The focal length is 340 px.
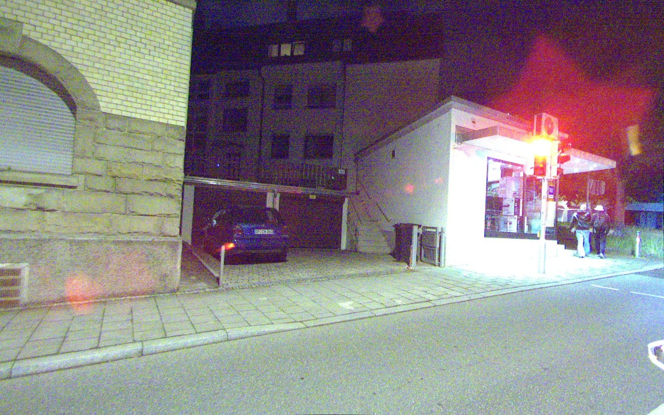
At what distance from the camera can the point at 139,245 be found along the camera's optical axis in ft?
17.4

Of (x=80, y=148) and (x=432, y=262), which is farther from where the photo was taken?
(x=432, y=262)

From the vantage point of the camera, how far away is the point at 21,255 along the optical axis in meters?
4.60

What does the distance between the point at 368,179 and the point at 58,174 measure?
449 inches

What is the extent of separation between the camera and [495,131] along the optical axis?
8.09 metres

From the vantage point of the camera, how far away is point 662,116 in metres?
13.8

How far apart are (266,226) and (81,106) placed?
429 centimetres

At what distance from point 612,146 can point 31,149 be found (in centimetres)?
2153

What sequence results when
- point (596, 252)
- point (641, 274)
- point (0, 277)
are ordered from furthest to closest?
point (596, 252) → point (641, 274) → point (0, 277)

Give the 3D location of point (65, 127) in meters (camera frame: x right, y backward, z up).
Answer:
(-3.98, -5.05, 1.18)

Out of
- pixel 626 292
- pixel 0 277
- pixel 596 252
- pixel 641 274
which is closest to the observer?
pixel 0 277

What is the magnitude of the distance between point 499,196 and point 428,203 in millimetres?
2850

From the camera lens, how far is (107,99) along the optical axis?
17.0ft

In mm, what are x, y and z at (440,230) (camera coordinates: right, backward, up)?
(2732, -8826, -510)

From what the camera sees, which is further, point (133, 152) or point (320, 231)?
point (320, 231)

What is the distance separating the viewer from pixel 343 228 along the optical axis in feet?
45.5

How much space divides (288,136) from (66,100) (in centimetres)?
1416

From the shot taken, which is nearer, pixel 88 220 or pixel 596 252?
pixel 88 220

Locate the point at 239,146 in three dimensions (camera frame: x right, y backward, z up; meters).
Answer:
(-5.35, -19.21, 3.47)

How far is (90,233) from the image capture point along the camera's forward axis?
504 centimetres

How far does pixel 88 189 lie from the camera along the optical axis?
5.06 metres

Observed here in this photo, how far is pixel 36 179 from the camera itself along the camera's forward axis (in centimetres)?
469

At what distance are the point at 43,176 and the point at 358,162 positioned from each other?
508 inches
